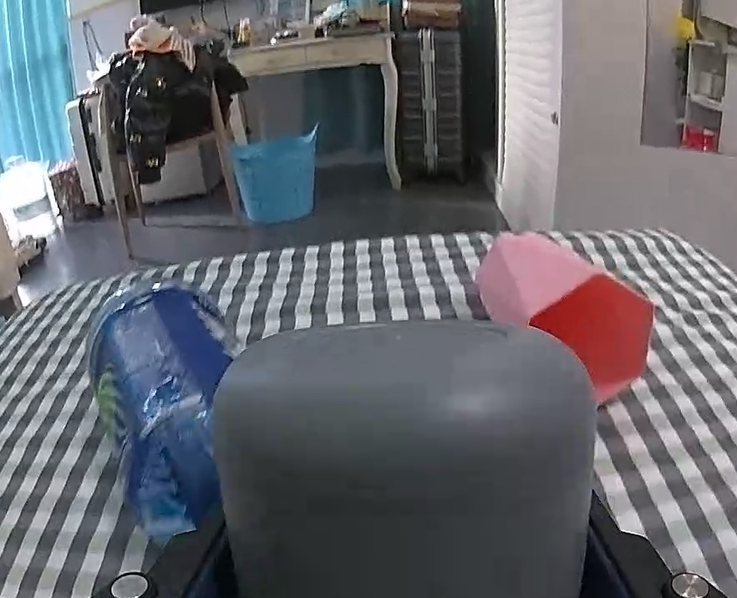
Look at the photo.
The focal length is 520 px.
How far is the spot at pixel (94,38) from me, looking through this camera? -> around 239.7 cm
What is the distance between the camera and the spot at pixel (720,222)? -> around 110.7 cm
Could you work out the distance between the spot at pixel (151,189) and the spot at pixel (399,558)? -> around 266.9 cm
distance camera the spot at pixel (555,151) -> around 109.8 cm
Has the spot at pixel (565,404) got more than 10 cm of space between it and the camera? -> nope
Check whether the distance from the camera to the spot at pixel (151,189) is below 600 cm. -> yep
